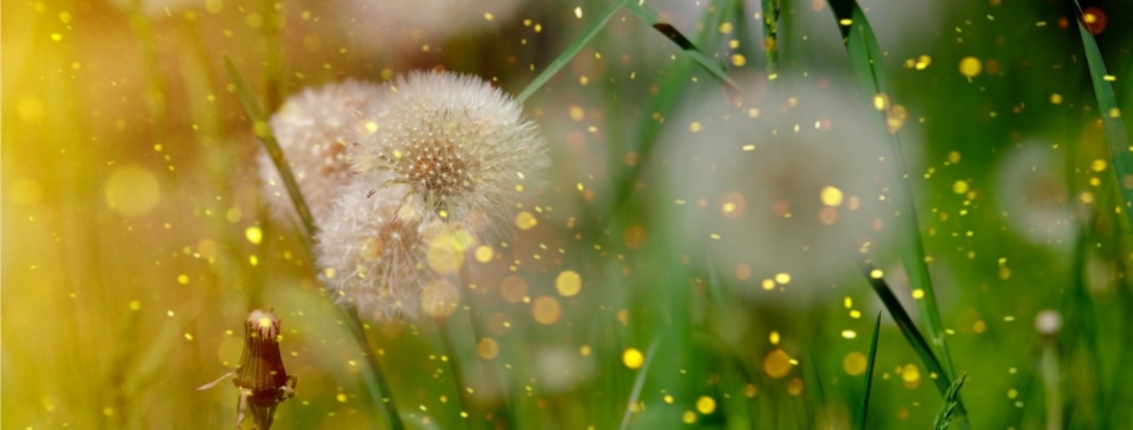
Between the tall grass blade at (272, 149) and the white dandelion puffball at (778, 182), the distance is 10.2 centimetres.
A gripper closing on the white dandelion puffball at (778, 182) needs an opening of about 4.9 centimetres.
